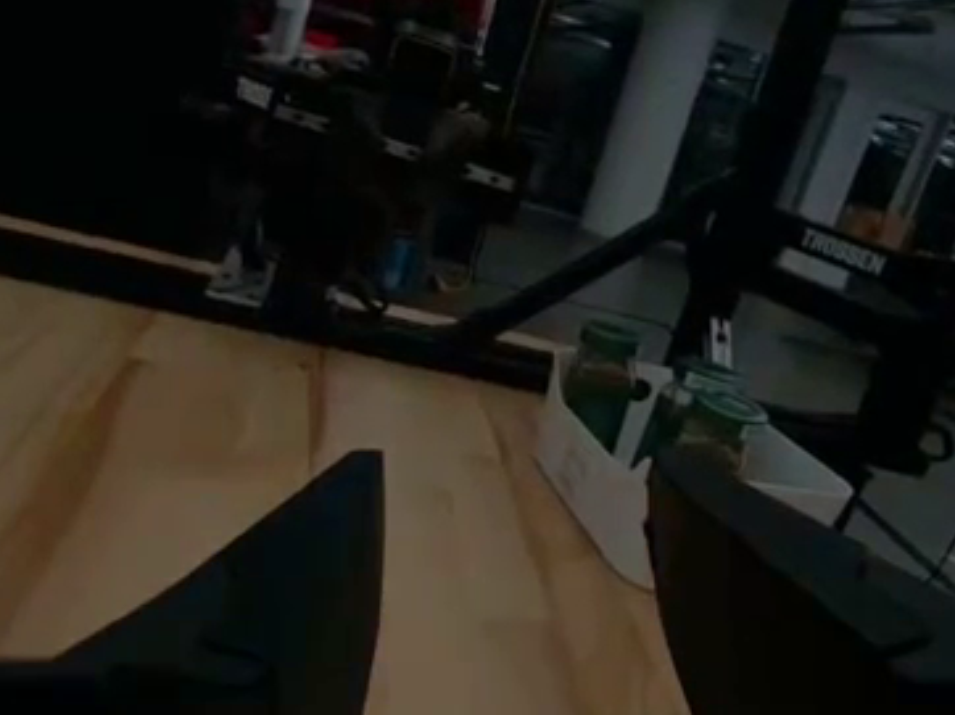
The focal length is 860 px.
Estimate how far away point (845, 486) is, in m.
0.520
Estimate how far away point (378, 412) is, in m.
0.602
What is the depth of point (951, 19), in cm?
473.5
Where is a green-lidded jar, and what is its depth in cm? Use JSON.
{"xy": [600, 373], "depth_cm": 59.7}
